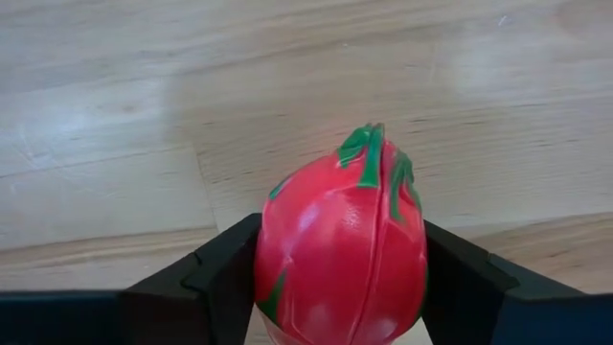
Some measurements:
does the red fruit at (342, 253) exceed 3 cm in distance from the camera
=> yes
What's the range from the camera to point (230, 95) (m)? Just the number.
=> 0.097
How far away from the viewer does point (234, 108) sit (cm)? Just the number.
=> 9.8
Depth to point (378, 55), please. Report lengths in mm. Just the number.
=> 91
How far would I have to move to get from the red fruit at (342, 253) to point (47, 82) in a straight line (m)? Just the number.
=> 0.104
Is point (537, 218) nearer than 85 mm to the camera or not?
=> no
